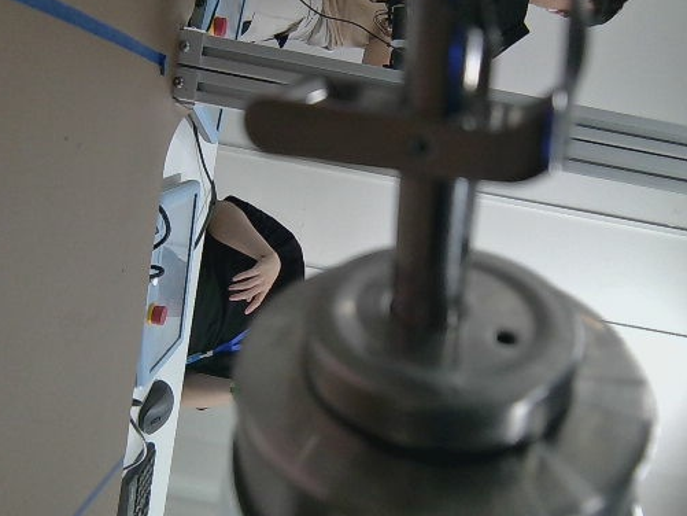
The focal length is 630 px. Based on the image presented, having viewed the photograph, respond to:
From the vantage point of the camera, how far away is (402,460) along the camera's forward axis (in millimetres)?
122

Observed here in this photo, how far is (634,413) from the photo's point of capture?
0.131 metres

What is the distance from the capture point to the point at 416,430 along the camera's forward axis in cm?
11.9

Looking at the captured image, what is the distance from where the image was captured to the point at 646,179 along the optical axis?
584 mm

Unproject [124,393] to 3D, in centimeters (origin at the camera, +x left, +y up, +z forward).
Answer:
(21.8, -13.4, 63.0)

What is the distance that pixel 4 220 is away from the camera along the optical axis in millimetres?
351

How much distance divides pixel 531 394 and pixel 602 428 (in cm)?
2.0

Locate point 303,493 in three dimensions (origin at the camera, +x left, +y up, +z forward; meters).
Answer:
(0.008, -0.045, 0.122)

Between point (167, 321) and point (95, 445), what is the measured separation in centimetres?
47.4

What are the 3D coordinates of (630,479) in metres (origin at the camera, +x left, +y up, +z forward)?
(-0.055, -0.042, 0.122)

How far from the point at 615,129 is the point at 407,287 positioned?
1.699 feet

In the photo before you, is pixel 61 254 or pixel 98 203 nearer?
pixel 61 254

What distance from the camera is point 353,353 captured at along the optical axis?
0.426 ft

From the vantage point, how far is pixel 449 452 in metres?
0.120

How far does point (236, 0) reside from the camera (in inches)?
43.67

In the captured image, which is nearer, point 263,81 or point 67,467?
point 67,467

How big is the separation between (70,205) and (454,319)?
0.363 metres

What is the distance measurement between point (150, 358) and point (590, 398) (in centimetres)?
91.6

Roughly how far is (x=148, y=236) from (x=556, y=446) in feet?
1.790

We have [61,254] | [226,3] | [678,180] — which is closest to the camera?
[61,254]

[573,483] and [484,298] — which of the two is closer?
[573,483]

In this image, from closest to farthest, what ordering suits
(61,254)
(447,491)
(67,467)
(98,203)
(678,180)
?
(447,491) → (61,254) → (98,203) → (67,467) → (678,180)

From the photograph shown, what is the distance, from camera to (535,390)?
0.120 m
